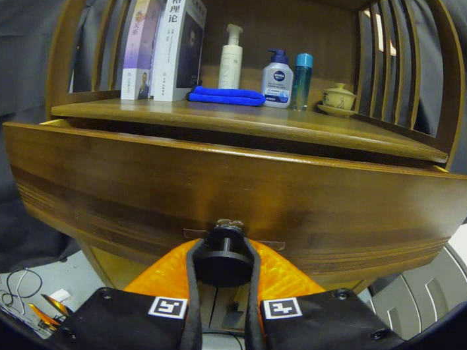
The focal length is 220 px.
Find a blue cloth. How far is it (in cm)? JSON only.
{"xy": [221, 96], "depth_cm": 36.2}
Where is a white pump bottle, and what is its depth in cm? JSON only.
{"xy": [231, 53], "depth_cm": 39.1}
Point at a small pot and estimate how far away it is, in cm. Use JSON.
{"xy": [339, 97], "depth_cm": 39.4}
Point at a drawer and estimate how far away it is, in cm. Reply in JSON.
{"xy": [363, 218], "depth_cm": 13.1}
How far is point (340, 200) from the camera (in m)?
0.128
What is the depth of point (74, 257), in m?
0.694
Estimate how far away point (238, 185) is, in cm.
13.3
